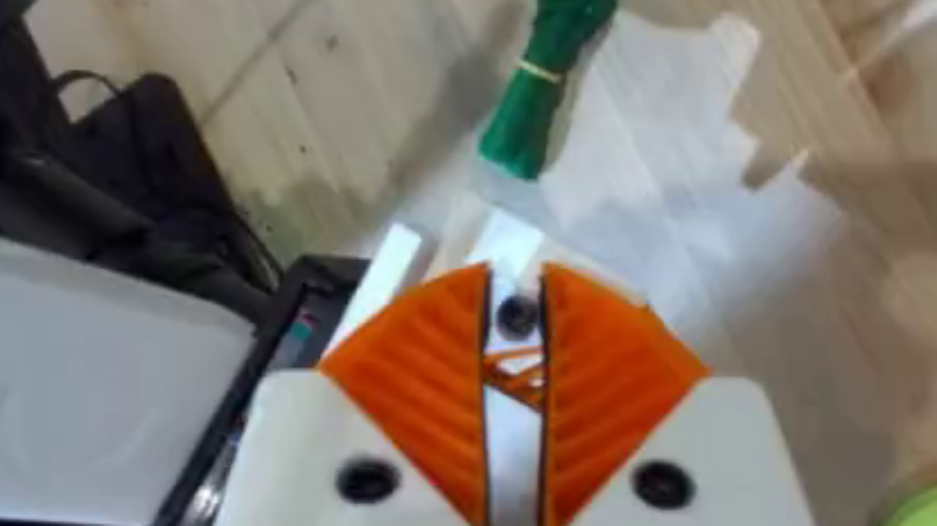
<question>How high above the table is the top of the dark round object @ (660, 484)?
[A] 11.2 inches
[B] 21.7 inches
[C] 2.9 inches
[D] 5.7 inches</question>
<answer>[A] 11.2 inches</answer>
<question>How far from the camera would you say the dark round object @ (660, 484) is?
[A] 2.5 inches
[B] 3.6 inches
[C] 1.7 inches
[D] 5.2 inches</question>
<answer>[B] 3.6 inches</answer>
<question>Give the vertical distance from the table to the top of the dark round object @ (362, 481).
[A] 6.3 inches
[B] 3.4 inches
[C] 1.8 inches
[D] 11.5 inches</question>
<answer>[D] 11.5 inches</answer>
